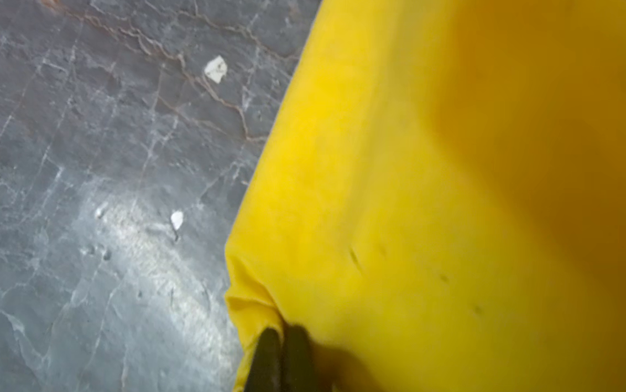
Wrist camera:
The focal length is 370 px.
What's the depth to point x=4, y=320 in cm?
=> 11 cm
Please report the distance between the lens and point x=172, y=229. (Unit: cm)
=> 11 cm
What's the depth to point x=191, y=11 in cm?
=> 11 cm
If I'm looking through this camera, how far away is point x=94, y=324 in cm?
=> 11 cm
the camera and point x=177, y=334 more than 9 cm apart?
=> Yes
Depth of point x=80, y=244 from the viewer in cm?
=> 11 cm
